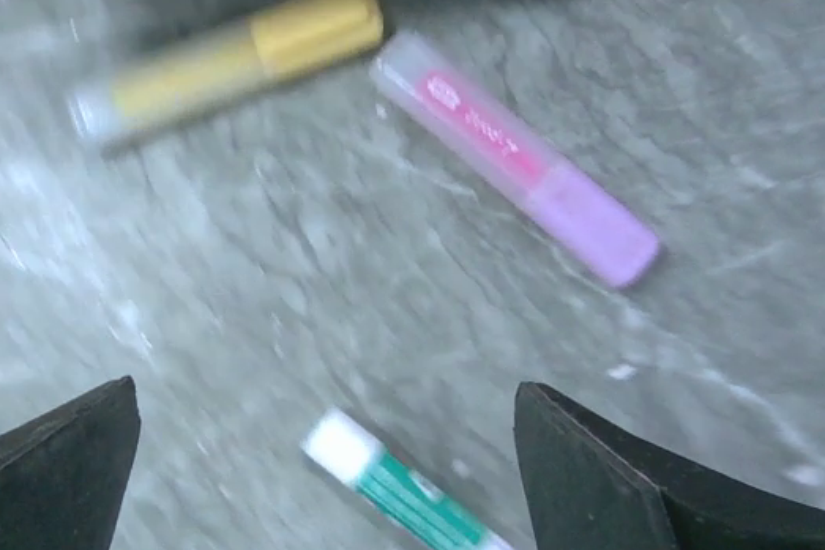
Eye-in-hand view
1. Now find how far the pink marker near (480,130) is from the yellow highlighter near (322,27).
About 6.6cm
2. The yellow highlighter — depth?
About 24.0cm
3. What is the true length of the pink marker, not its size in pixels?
About 11.9cm
